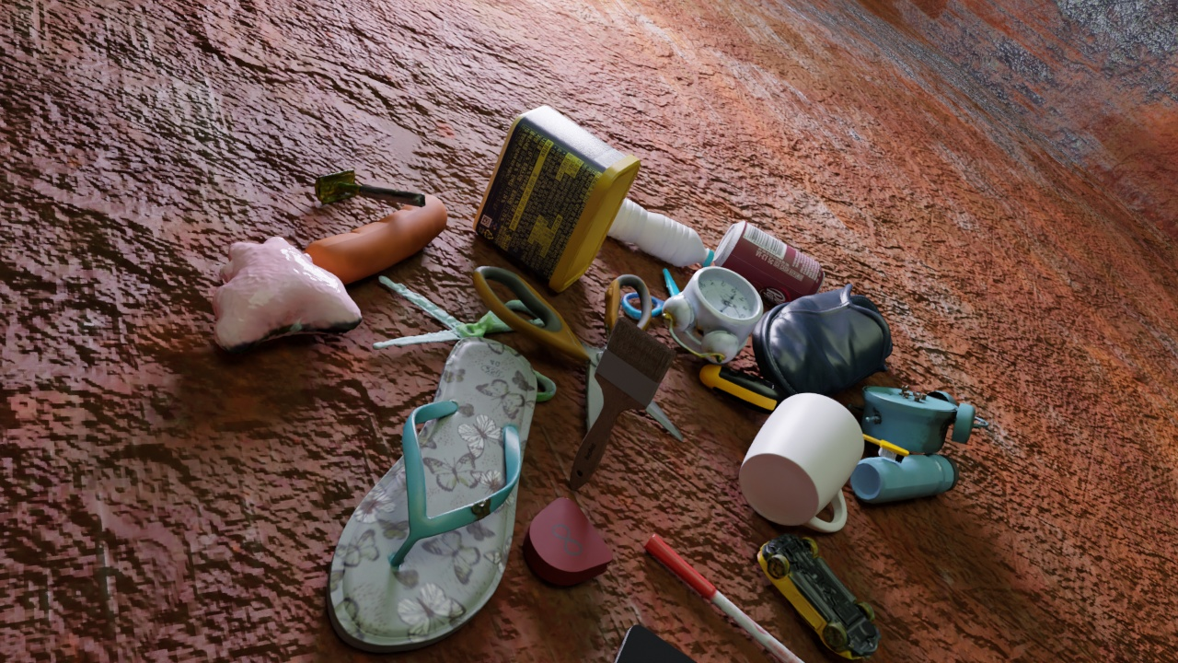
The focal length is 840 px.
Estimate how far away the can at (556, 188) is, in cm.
77.6
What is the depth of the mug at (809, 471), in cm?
69.6
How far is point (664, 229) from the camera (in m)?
0.885
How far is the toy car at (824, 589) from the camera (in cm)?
62.5
